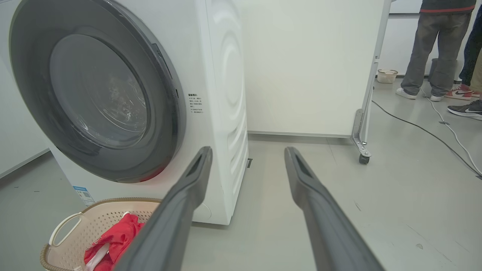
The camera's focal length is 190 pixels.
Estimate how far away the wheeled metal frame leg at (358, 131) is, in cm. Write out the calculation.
True size ≈ 23.2 cm
Opposite edges: (355, 115), (364, 163)
Size in pixels = √((364 − 355)² + (163 − 115)²) = 49 px
Distance = focal length × true size ÷ size in pixels = 190 × 23.2 ÷ 49 = 90.0 cm
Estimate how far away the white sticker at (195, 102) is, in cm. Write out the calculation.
True size ≈ 4.2 cm
Opposite edges: (195, 93), (196, 113)
Size in pixels = √((196 − 195)² + (113 − 93)²) = 20 px
Distance = focal length × true size ÷ size in pixels = 190 × 4.2 ÷ 20 = 39.9 cm
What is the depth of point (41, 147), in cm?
96.6
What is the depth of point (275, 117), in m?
0.962
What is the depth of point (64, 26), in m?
0.345
